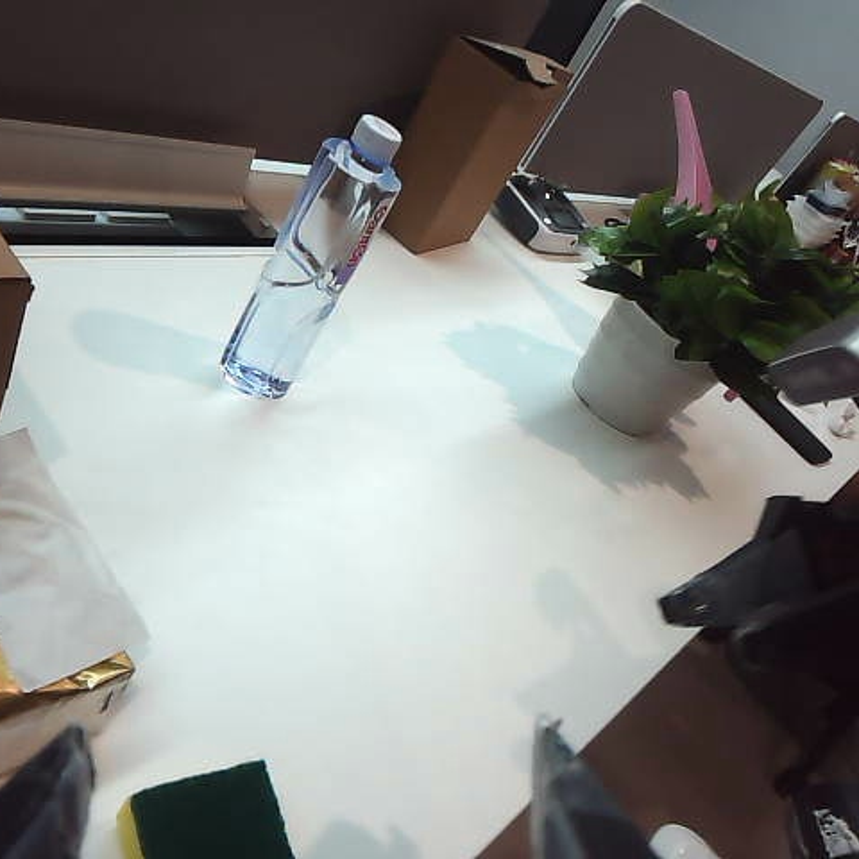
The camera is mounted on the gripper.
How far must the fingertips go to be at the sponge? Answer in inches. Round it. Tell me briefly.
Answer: The sponge sits 13 in from the gripper's fingertips.
